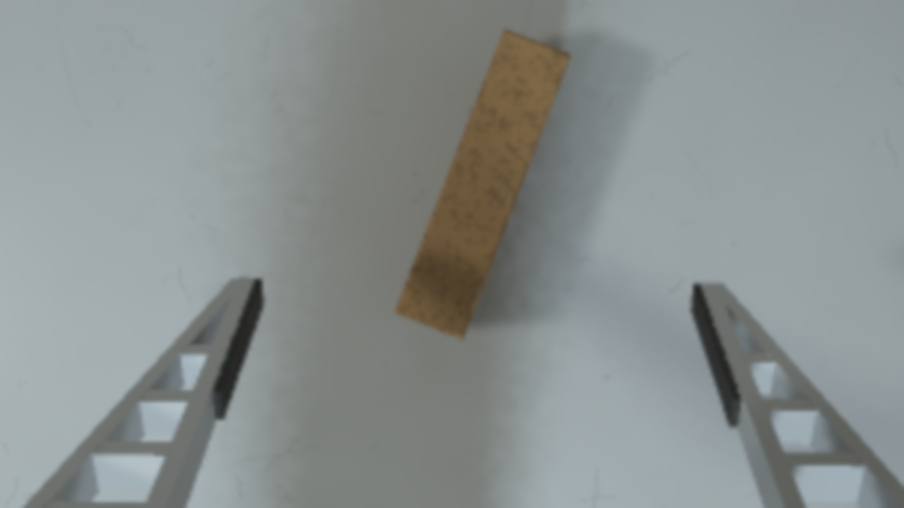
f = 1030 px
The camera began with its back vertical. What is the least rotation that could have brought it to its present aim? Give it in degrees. 89
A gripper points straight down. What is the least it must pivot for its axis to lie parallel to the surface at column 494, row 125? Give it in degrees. 90
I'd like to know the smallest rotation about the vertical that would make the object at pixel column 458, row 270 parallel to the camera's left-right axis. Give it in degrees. 69
